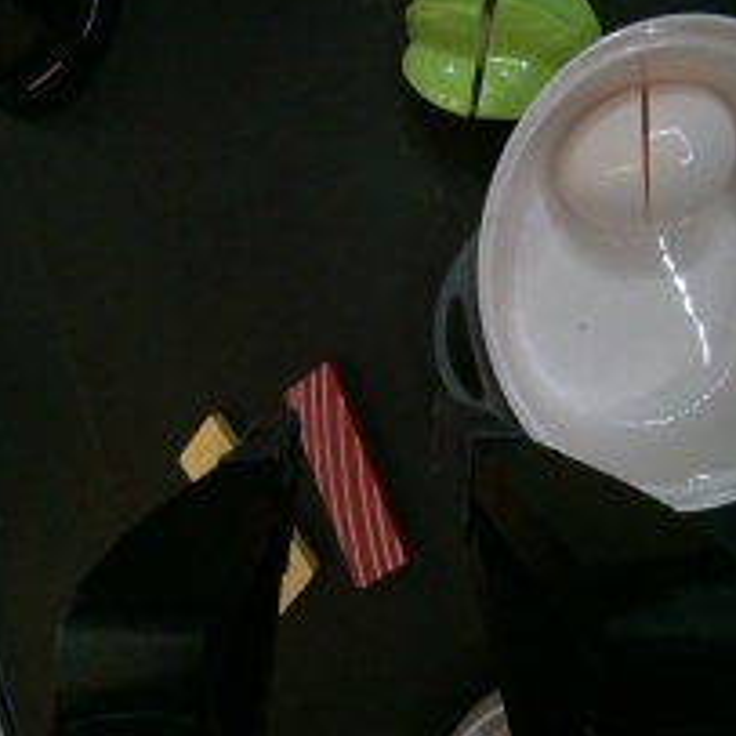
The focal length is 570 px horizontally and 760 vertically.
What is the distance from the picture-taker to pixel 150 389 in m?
0.28

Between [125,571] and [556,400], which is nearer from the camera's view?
[125,571]

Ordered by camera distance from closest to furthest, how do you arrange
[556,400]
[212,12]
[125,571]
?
[125,571], [556,400], [212,12]

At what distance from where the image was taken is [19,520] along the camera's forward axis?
11.97 inches

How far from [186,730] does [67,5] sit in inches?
11.58

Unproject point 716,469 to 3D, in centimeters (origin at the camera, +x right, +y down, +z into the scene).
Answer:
(11.0, 2.4, 18.6)

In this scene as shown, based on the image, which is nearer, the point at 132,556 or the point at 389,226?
the point at 132,556

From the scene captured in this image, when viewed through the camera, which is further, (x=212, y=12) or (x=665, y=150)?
(x=212, y=12)

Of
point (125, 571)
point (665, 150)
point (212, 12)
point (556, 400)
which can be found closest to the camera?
point (125, 571)

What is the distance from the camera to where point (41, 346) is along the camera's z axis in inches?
11.75

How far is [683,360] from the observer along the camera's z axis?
0.22 metres

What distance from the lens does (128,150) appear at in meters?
0.28

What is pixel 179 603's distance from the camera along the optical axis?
0.07 metres

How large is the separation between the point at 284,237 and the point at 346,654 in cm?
14.7

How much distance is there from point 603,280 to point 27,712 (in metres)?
0.34

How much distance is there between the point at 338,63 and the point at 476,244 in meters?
0.10

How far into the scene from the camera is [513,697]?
106 millimetres

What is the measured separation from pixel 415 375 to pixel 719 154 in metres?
0.12

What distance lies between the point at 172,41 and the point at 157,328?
10.7 centimetres

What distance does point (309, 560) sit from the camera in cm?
26.1

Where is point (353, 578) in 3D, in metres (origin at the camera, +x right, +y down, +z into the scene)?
(-0.007, 0.069, 0.251)

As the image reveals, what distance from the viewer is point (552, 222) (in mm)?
232

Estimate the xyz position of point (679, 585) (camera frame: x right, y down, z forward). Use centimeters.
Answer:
(3.9, 2.1, 7.4)
